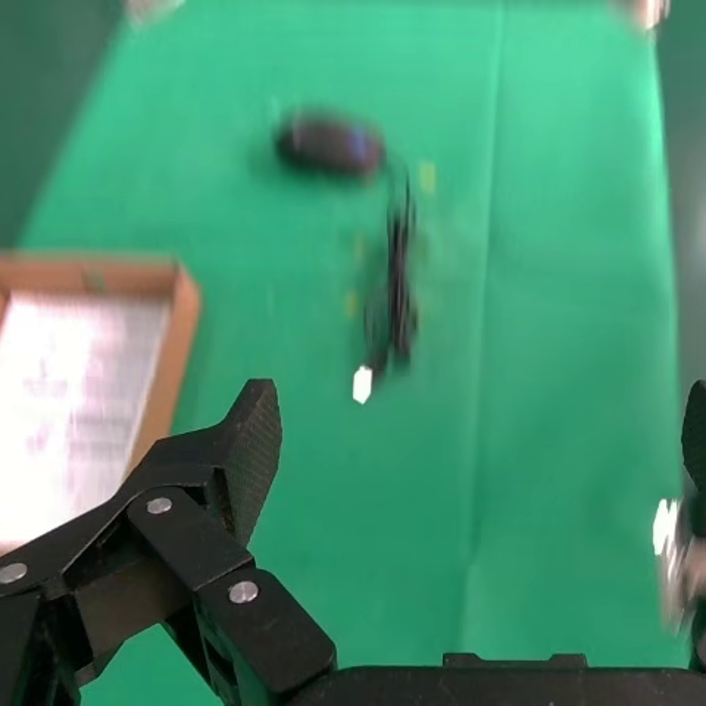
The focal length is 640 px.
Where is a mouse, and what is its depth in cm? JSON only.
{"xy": [328, 143], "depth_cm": 51.3}
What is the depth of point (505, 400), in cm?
45.2
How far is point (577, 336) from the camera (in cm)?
46.6
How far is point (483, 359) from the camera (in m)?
0.463
